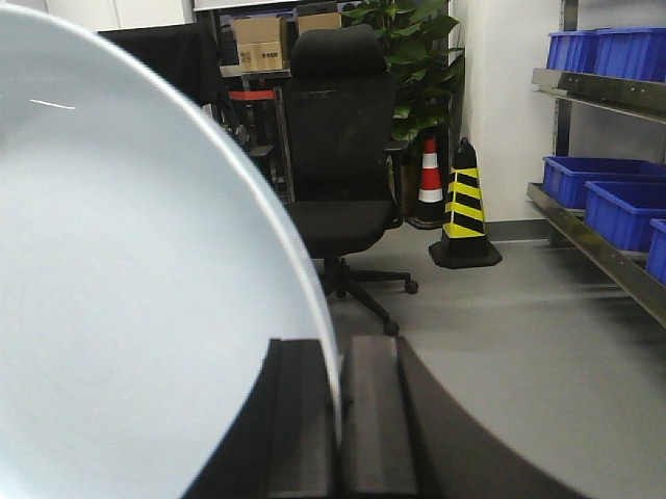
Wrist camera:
How far off is pixel 179,418 from whoever took this picture (cm)? Roughly is fine.
Answer:
around 15 centimeters
Need depth of the shelf near 598,87 from the camera. In cm, please. Roughly is fine.
Answer:
around 179 centimeters
So which is further, pixel 43,425 or pixel 361,338?
Answer:
pixel 43,425
